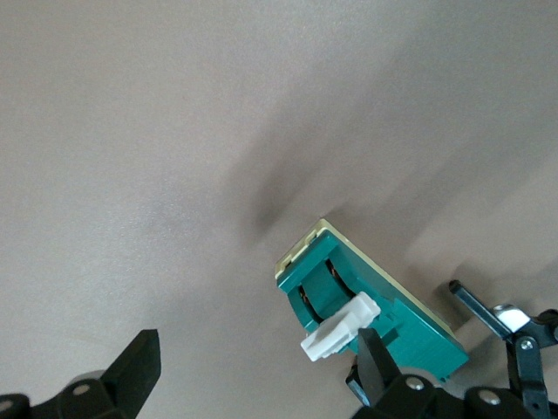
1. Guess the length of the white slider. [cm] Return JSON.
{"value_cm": 4.3}
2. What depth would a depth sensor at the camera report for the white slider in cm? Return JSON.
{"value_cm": 15.8}
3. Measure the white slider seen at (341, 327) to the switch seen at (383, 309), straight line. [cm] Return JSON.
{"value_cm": 2.8}
